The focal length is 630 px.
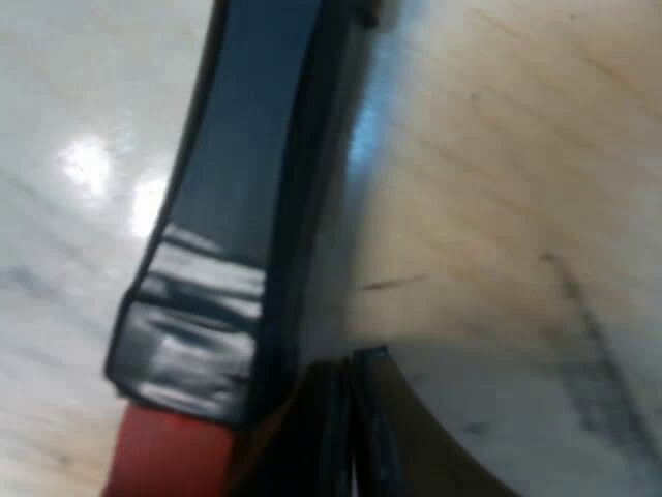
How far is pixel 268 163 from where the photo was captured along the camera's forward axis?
89 mm

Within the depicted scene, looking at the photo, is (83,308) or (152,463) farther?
(83,308)

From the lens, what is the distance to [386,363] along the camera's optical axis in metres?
0.10

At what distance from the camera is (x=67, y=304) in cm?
12.4

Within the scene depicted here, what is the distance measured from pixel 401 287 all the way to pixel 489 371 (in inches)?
0.87

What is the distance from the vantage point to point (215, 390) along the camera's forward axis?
9.4 centimetres

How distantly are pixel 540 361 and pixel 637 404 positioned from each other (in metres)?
0.02

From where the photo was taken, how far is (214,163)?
3.52 inches

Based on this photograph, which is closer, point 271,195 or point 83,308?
point 271,195

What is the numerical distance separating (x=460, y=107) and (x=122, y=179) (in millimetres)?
62

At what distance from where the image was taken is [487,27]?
10.4cm

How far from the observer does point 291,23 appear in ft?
0.28

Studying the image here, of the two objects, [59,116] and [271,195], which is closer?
[271,195]

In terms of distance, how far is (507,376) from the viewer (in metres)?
0.12

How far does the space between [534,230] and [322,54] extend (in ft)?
0.16

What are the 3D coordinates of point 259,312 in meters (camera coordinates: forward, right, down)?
(0.092, -0.012, 0.008)

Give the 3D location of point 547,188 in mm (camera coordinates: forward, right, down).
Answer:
(108, 35, -12)

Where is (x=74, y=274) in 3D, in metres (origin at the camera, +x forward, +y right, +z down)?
(0.122, -0.051, 0.003)

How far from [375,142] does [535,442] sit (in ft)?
0.20

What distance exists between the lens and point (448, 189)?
0.11 meters
